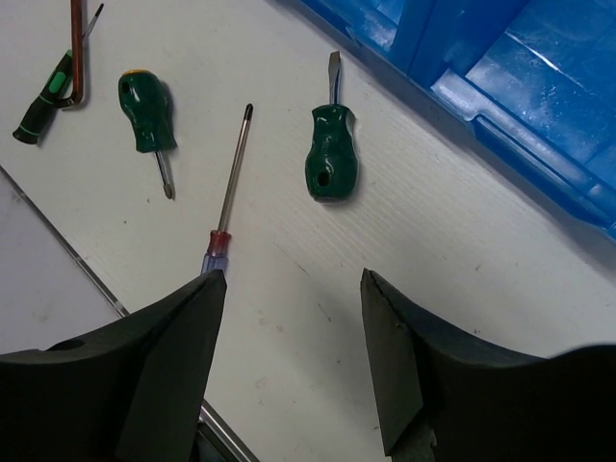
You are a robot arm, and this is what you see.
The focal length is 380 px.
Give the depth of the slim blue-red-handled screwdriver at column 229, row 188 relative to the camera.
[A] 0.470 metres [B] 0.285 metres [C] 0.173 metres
[B] 0.285 metres
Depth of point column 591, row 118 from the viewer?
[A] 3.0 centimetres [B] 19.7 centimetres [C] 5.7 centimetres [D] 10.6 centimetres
[B] 19.7 centimetres
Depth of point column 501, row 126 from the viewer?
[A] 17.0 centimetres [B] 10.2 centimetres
[A] 17.0 centimetres
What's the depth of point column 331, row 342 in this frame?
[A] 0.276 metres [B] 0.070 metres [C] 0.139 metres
[A] 0.276 metres
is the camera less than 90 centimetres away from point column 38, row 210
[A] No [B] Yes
[B] Yes
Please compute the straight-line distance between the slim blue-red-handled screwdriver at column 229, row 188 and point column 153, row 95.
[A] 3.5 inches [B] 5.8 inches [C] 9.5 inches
[A] 3.5 inches
